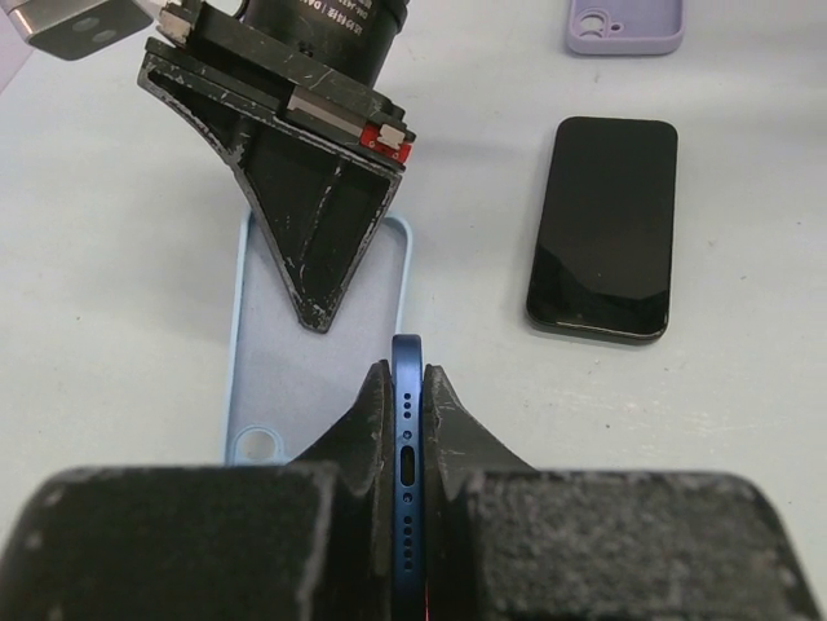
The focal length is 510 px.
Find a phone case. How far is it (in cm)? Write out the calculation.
Position in the image: (604, 26)
Edge pixels: (567, 27), (684, 27)
Size in pixels = 684 − 567 = 117 px
True size ≈ 7.6 cm
Depth = focal length × true size ÷ size in pixels = 510 × 7.6 ÷ 117 = 33.1 cm
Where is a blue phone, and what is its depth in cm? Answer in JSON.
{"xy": [406, 361], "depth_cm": 12.6}
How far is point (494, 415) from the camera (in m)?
0.26
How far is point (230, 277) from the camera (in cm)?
33.0
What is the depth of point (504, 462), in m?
0.09
